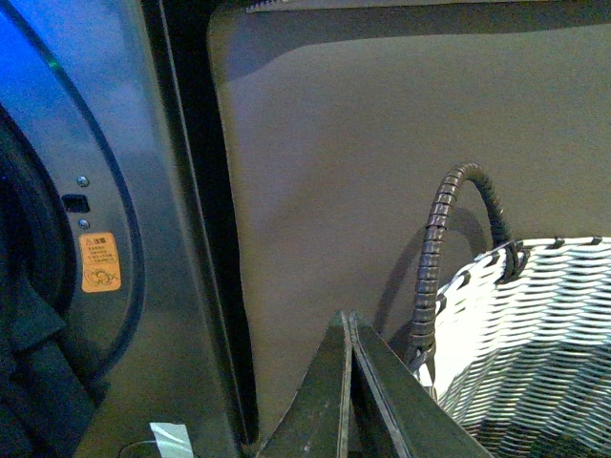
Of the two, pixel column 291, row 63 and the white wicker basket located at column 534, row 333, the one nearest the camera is pixel column 291, row 63.
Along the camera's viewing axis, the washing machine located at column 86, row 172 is 29.6 centimeters out.
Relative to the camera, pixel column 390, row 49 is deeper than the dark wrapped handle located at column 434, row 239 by 5.4 centimeters.
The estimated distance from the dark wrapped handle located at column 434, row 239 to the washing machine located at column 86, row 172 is 26.4 centimeters.
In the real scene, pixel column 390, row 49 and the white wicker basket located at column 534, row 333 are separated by 29.7 centimeters, point to point.
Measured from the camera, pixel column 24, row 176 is 30.1 centimeters away.
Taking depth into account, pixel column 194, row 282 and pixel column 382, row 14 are 26.1 centimeters apart.
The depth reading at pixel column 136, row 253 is 33.4 centimeters.
